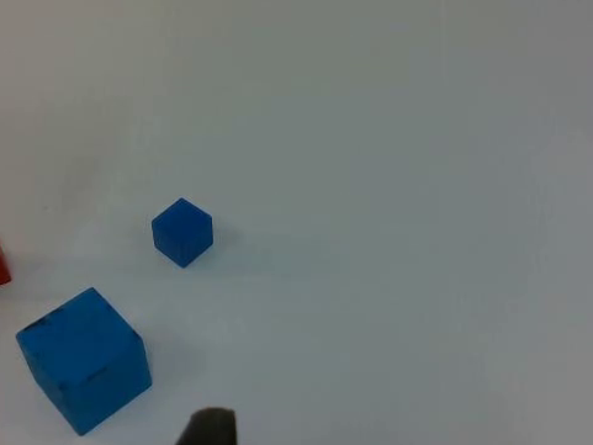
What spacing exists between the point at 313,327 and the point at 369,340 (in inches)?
1.38

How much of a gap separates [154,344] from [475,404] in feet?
0.630

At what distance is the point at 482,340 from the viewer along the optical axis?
46.2 cm

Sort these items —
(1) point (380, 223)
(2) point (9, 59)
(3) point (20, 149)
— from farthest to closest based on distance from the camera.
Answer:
(2) point (9, 59) → (3) point (20, 149) → (1) point (380, 223)

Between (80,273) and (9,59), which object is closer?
(80,273)

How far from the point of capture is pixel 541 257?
51.0 cm

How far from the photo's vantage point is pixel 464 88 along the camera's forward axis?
0.635m

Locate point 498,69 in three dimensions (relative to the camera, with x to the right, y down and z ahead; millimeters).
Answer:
(171, -129, 654)

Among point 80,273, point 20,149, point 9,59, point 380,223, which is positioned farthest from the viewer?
point 9,59

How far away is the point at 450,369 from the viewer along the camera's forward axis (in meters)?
0.448

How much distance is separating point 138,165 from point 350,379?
0.235 metres

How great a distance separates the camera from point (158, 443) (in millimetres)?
409

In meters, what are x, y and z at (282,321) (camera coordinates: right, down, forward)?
(-0.008, 0.062, 0.467)

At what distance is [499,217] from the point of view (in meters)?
0.534

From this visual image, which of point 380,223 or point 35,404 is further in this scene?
point 380,223

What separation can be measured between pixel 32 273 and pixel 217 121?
0.633 ft

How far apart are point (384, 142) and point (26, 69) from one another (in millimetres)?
306

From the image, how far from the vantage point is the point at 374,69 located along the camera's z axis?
0.649m

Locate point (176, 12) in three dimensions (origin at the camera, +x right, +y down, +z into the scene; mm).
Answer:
(-110, -193, 700)

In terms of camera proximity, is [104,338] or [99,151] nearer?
[104,338]

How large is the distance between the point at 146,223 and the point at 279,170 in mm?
108

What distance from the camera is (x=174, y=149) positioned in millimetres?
573

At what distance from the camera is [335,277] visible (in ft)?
1.616
